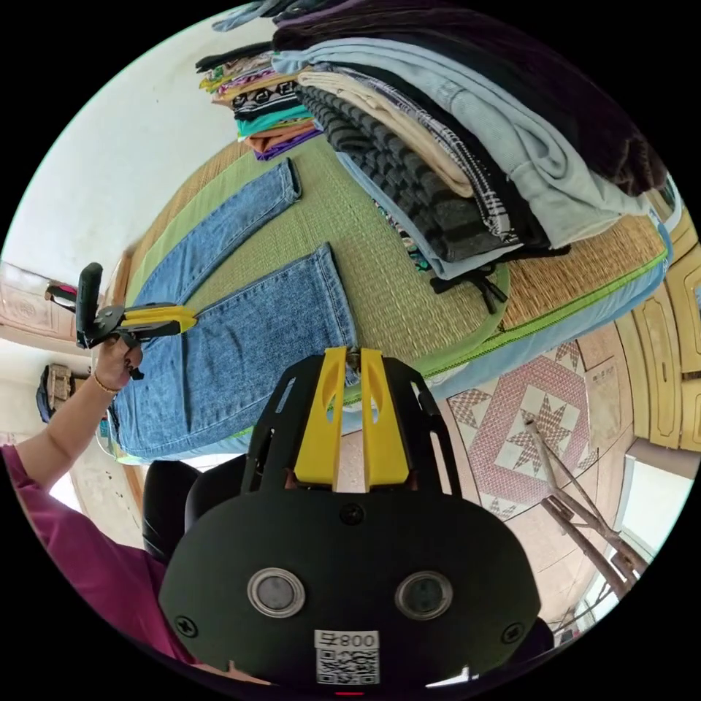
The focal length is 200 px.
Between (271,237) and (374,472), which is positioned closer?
(374,472)

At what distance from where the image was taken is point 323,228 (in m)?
0.263

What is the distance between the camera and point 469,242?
11.4 centimetres

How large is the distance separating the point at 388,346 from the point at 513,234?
0.501 ft

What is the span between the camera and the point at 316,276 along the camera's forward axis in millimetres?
244

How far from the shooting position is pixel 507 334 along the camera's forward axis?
0.581ft

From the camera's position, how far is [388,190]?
159mm

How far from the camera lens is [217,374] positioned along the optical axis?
0.898 feet

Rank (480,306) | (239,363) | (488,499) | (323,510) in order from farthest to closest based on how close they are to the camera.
(488,499) > (239,363) > (480,306) > (323,510)

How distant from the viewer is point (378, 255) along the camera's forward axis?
0.230 meters

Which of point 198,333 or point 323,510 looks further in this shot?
point 198,333

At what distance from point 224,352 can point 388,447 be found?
11.68 inches

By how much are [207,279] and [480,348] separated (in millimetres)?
472

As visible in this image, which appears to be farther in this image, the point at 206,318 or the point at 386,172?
the point at 206,318

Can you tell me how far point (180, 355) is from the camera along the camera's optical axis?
312mm

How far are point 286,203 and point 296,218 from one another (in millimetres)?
49

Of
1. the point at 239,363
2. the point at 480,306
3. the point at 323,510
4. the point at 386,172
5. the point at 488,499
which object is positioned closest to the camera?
the point at 323,510

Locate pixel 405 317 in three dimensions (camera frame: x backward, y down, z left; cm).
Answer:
(-21.1, -4.1, -5.5)

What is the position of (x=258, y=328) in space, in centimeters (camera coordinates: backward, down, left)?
(-26.3, -3.8, 13.1)

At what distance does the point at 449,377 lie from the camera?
0.209 meters

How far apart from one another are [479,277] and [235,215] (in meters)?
0.460

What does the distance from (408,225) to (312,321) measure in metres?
0.147

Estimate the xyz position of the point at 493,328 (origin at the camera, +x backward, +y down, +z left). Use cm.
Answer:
(-18.1, -2.9, -14.4)
